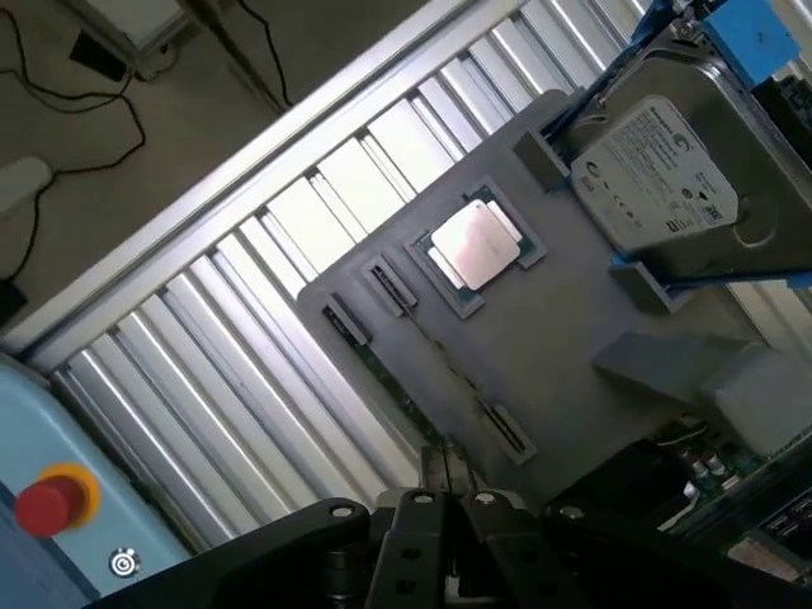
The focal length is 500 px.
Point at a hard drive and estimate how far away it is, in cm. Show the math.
Location: (660, 176)
Edges: (611, 82), (771, 276)
Size in pixels = √((771 - 611)² + (276 - 82)²) = 251 px
Real size ≈ 10.1 cm
Distance = focal length · real size / size in pixels = 500 · 10.1 / 251 = 20.1 cm
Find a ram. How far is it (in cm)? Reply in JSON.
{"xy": [390, 377], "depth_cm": 29.7}
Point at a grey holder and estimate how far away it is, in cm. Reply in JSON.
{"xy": [571, 344], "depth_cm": 30.5}
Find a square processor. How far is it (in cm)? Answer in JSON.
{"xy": [477, 245], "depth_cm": 28.9}
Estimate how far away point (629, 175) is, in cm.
23.2
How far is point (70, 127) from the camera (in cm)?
117.2
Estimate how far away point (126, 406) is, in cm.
31.6
